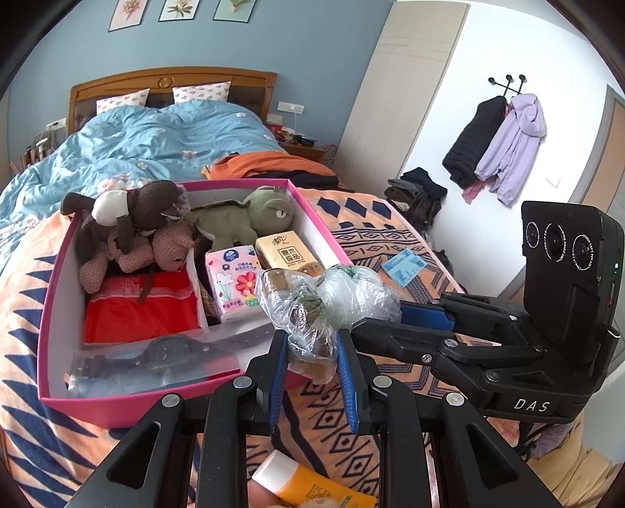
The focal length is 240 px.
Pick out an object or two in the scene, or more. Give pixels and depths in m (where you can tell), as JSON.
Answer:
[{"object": "pink box", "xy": [183, 394]}, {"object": "bagged watch", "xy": [172, 351], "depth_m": 0.171}]

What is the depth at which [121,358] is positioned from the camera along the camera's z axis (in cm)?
15.4

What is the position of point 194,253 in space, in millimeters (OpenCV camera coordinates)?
(-142, -28, 262)

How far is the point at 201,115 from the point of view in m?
1.15

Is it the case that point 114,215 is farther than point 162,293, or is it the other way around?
point 162,293

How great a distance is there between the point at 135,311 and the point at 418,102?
204.5 centimetres

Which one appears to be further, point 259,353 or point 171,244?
point 171,244

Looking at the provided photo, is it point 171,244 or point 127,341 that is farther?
point 171,244

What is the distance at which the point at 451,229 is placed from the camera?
141.9cm

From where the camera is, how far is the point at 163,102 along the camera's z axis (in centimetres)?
117.0

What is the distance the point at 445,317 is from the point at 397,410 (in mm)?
87

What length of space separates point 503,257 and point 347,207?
1.19 m

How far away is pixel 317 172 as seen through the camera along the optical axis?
2.559 ft

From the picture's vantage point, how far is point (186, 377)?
0.510 feet

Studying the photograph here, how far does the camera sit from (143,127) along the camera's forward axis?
34.35 inches

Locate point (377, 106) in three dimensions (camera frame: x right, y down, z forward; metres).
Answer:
(0.563, -1.507, 1.691)

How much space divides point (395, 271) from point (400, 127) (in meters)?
1.74

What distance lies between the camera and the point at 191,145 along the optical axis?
0.89 meters
